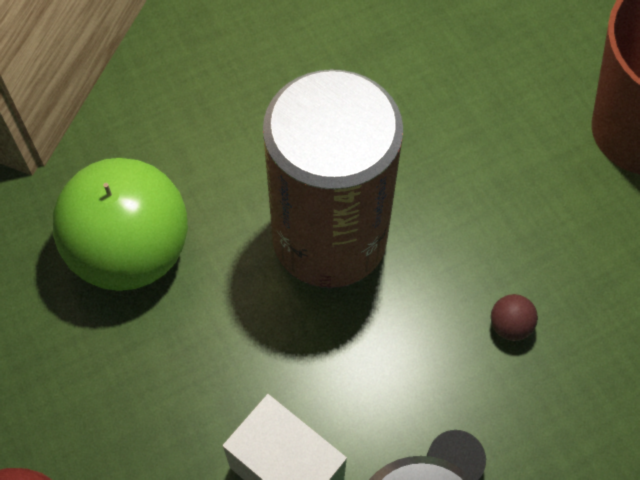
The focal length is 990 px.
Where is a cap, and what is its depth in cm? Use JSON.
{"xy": [460, 451], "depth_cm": 50.5}
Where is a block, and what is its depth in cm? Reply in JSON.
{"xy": [281, 448], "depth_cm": 47.4}
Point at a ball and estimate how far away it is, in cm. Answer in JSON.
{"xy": [514, 317], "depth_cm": 52.7}
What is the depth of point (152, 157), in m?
0.597
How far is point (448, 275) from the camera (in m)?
0.564
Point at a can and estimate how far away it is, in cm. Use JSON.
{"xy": [331, 175], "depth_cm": 45.2}
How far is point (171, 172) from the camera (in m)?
0.593
